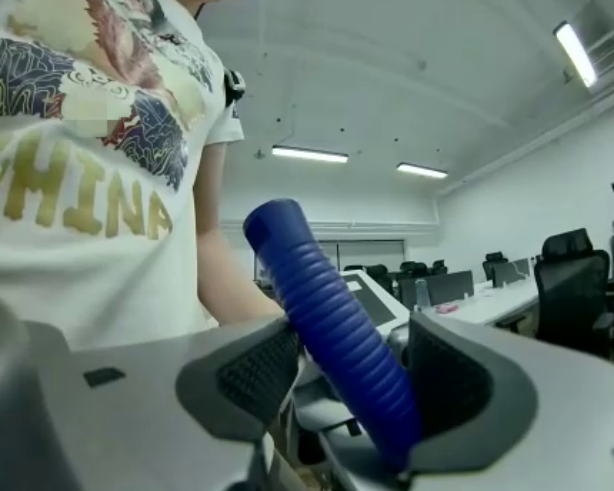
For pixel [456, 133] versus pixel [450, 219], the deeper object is pixel [450, 219].
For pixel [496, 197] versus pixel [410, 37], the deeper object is pixel [496, 197].
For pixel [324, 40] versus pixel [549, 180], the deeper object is pixel [549, 180].
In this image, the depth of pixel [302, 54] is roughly 2.12 m.
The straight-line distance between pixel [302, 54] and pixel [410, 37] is 1.41 m.
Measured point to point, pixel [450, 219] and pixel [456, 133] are 2.31 m apart.
